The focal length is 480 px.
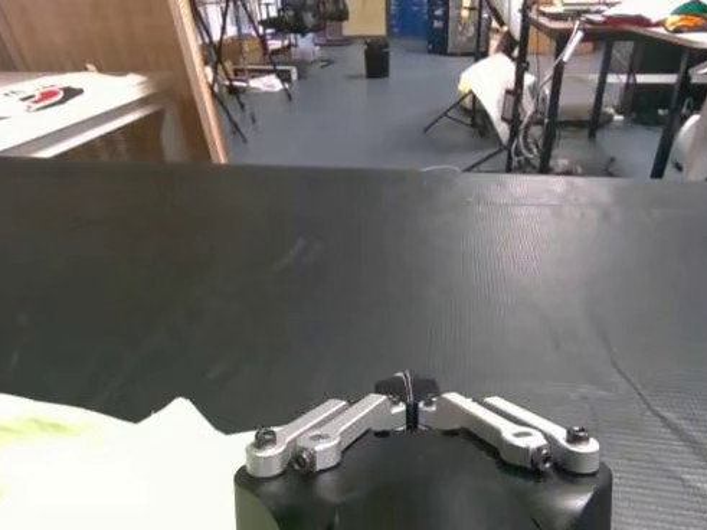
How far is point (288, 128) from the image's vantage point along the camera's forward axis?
3511mm

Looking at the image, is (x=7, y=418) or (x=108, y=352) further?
(x=108, y=352)

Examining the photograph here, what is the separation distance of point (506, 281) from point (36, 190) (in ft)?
1.609

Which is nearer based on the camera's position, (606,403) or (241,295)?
(606,403)

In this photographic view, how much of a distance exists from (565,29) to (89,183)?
6.073ft

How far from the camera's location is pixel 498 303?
0.300 m

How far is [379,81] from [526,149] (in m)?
2.908

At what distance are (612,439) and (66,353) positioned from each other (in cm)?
30.3

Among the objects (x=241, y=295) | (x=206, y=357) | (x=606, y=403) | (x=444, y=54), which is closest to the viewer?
(x=606, y=403)

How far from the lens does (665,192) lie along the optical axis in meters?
0.419

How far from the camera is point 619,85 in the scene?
3429 mm

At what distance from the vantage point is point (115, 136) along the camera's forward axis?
1115mm

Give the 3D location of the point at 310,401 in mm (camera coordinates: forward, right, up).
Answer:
(245, -22, -70)

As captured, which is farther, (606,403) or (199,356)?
(199,356)

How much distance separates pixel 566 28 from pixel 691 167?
0.785 m

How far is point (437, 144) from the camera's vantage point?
3.040 m

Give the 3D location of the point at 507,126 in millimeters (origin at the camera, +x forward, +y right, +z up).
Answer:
(2946, 977, 877)

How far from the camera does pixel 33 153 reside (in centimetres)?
78.9

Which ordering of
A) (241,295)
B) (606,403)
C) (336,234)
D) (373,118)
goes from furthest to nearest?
(373,118) → (336,234) → (241,295) → (606,403)

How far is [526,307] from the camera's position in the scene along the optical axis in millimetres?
294

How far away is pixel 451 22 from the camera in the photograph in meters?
5.740

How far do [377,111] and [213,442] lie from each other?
3.809 m

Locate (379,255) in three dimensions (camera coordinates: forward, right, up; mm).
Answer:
(359, 20, 7)
